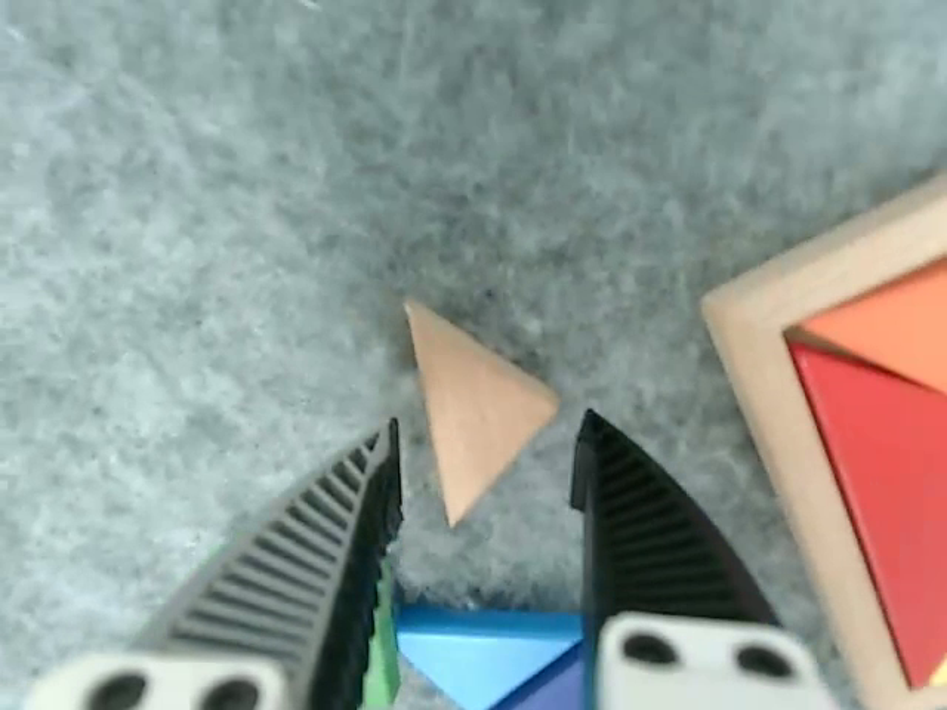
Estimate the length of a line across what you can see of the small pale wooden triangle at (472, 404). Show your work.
Real size ~ 2.4 cm
Edge pixels: (427, 413), (551, 389)
Apparent size = sqrt((551 - 427)**2 + (413 - 389)**2) = 126 px
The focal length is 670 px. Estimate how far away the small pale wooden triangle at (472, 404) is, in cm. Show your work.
Distance from the camera = focal length * real size / apparent size = 670 * 2.4 / 126 = 12.8 cm
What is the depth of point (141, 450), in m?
0.137
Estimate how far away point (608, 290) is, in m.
0.121
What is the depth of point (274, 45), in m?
0.108
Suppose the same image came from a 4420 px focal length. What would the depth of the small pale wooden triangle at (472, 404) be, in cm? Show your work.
Distance from the camera = focal length * real size / apparent size = 4420 * 2.4 / 126 = 84.2 cm
